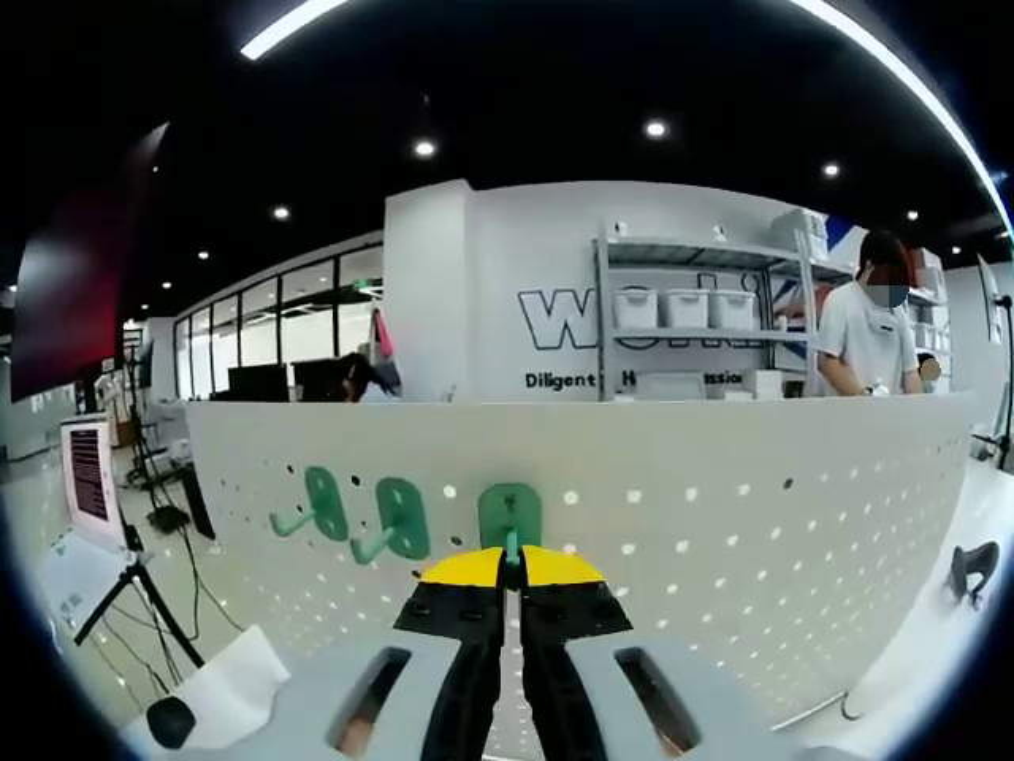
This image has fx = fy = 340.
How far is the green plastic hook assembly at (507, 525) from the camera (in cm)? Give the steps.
Actual size ≈ 2.5 cm
Edge pixels: (480, 525), (541, 525)
Apparent size = 541 - 480 = 61 px
Distance = focal length · actual size / apparent size = 340 · 2.5 / 61 = 13.9 cm
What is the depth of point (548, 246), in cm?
244.6
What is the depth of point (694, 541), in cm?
12.1
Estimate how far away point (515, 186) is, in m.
2.436
